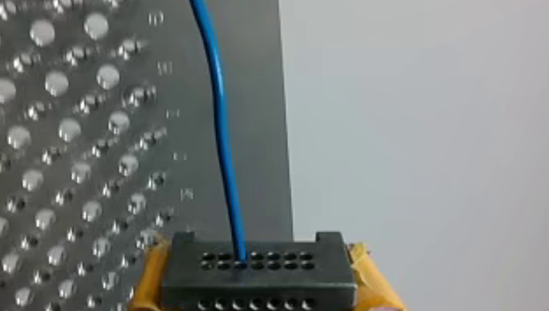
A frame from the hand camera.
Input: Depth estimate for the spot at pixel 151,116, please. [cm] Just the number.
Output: 22.2
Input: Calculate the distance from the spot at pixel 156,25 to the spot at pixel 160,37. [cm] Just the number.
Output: 0.5
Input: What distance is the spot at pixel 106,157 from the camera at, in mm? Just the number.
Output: 224
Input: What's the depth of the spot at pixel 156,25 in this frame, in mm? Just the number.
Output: 208
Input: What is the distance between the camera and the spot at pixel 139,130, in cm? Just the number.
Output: 22.3
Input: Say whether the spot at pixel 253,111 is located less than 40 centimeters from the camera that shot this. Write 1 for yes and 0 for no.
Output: 1
